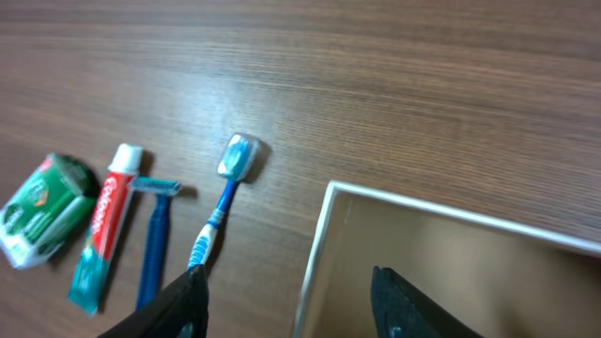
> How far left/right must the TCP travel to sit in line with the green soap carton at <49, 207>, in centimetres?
20.4 centimetres left.
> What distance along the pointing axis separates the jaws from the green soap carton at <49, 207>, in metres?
About 0.138 metres.
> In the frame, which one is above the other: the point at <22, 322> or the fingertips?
The fingertips.
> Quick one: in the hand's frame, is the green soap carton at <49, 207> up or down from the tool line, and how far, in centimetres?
6.0 centimetres down.
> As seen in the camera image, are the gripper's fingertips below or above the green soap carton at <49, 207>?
Below.
